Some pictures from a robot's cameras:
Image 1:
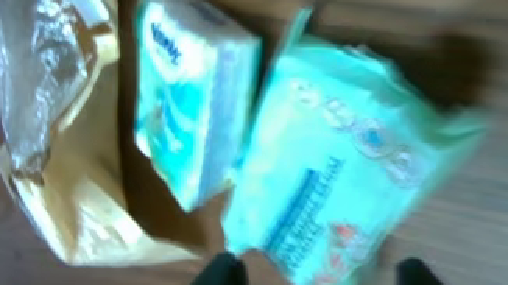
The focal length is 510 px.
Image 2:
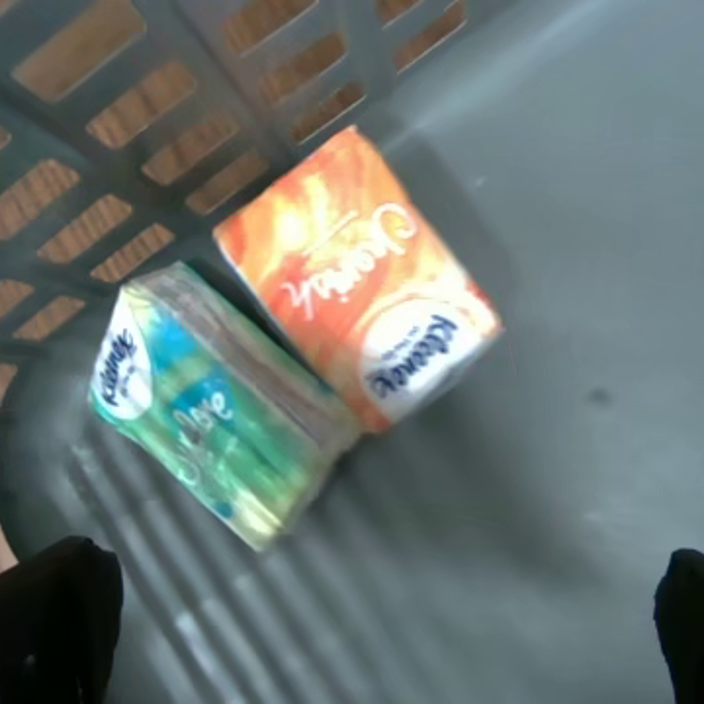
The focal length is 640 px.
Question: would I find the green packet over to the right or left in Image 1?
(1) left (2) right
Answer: 2

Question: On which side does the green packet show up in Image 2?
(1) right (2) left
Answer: 2

